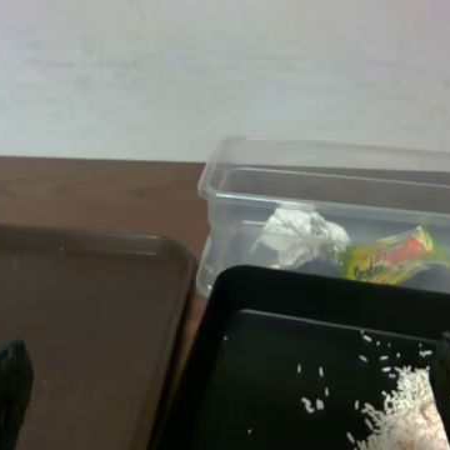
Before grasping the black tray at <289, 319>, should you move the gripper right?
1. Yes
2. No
1
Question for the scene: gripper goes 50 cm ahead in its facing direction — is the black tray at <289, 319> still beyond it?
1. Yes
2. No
2
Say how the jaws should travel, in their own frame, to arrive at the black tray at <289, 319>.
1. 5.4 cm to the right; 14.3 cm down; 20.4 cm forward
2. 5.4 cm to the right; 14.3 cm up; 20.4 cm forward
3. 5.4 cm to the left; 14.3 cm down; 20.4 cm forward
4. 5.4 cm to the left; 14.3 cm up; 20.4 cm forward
1
